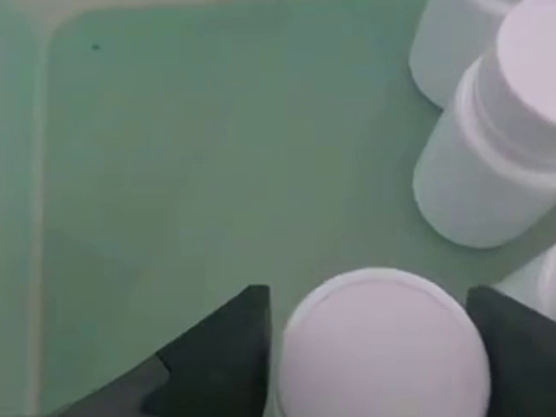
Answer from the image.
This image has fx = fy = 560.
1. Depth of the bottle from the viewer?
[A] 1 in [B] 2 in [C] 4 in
C
